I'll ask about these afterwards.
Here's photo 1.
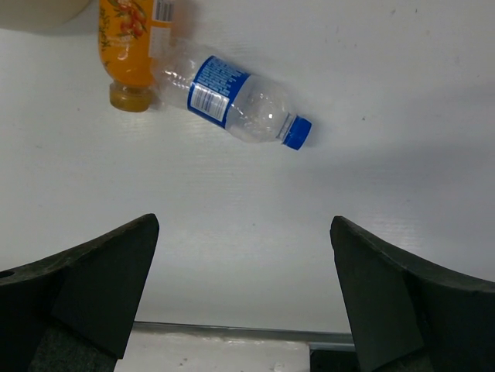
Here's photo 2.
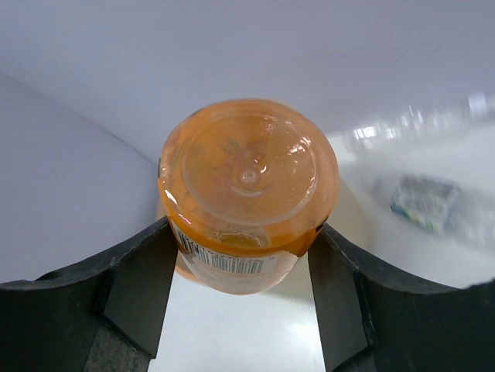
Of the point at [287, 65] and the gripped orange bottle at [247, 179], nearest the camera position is the gripped orange bottle at [247, 179].
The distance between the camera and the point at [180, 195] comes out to 0.10m.
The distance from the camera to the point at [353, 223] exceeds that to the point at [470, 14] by 0.15m.
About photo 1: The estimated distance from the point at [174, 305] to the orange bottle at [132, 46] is 0.30m.
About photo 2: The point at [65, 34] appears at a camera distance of 0.52m.
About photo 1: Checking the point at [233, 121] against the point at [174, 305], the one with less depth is the point at [233, 121].
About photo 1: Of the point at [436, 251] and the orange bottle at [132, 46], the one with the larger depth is the point at [436, 251].
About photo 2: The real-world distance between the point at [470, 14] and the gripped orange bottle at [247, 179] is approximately 0.42m.
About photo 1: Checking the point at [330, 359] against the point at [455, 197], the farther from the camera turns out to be the point at [330, 359].
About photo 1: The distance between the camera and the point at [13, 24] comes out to 0.30m.
